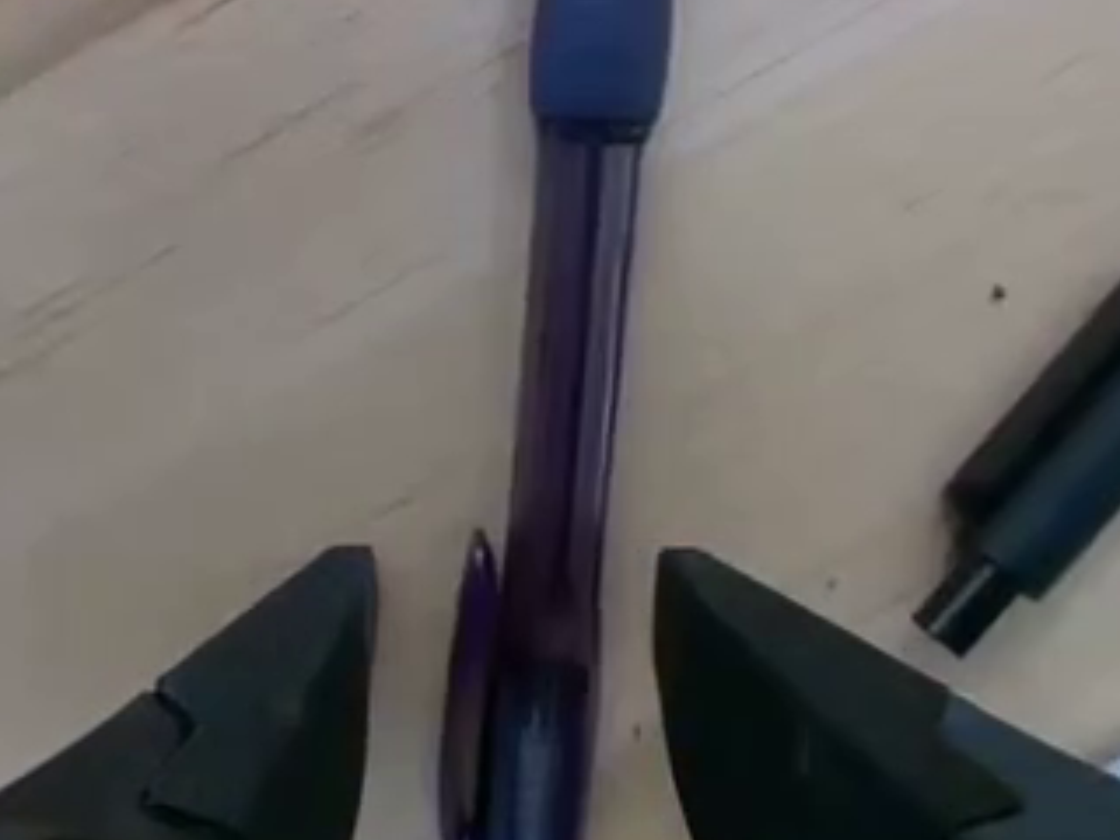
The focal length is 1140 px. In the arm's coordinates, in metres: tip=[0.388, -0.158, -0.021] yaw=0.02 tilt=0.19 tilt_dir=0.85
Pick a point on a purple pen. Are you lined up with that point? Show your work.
Purple pen: at (565, 400)
Spot straight below the gripper: (529, 607)
Error right in the picture: about -0.001 m
Error up in the picture: about 0.023 m
Picture right, in the arm's axes = (cos(yaw), sin(yaw)) = (cos(0.02), sin(0.02)) = (1.000, 0.020)
Picture up, in the arm's axes = (-sin(yaw), cos(yaw)) = (-0.020, 1.000)
Move = error right * picture right + error up * picture up = -0.001 * (1.000, 0.020) + 0.023 * (-0.020, 1.000) = (-0.001, 0.023) m
Target = tip + move = (0.388, -0.158) + (-0.001, 0.023) = (0.387, -0.135) m
Length of the move = sqrt((-0.001)^2 + 0.023^2) = 0.023 m
Lined up (within 0.02 m)? 0.023 >= 0.02, so no
